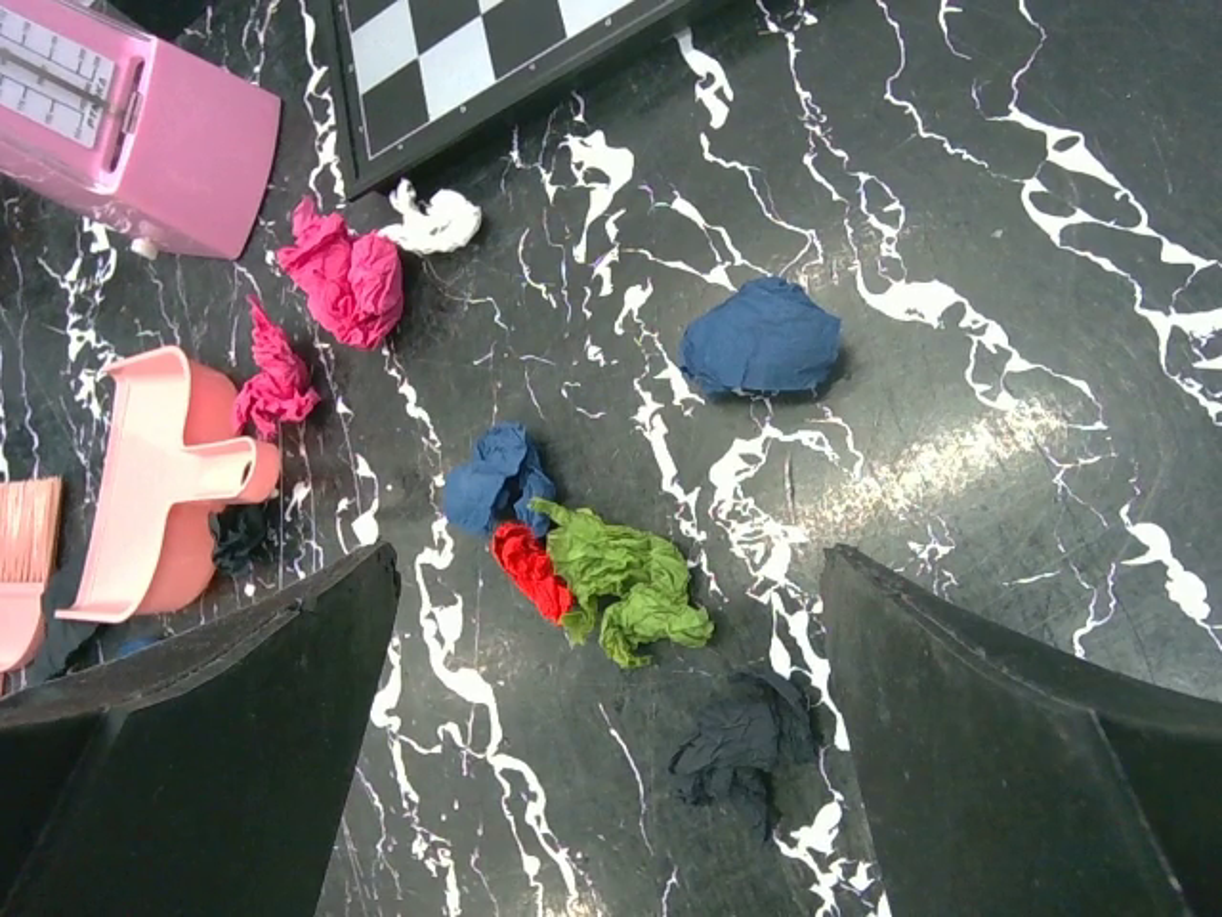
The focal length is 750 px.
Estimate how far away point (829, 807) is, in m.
0.238
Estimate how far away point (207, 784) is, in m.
0.081
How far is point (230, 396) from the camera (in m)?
0.371
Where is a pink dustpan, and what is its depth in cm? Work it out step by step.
Pixel: (201, 463)
Edge pixels: (154, 613), (203, 367)
Size in pixels = √((203 - 154)² + (613 - 367)²) = 251 px
Real size ≈ 11.9 cm
Distance from the camera = focal length · real size / size in pixels = 750 · 11.9 / 251 = 35.6 cm
